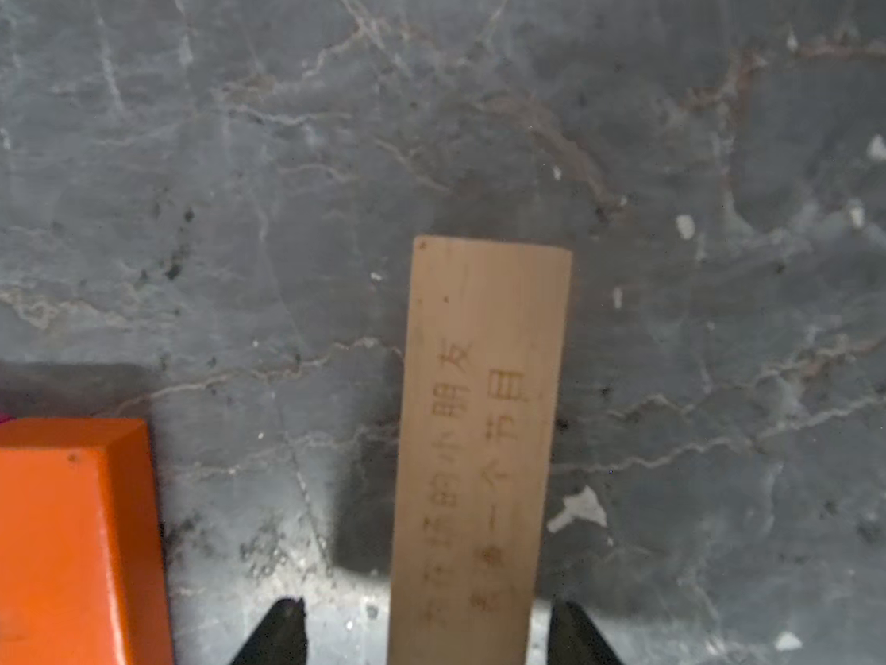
Operator: lateral offset of the tan wooden block @ (485, 289) from the gripper fingers? Use centimetres.
Robot: right: 0.7
Operator: Up or down, in the image from the gripper's camera, to point the fingers at the tan wooden block @ (485, 289)?
Robot: up
Operator: Quick check: fingertips to the tan wooden block @ (485, 289), along the approach axis, how far? Use centimetres. Just the number.
Robot: 1.3
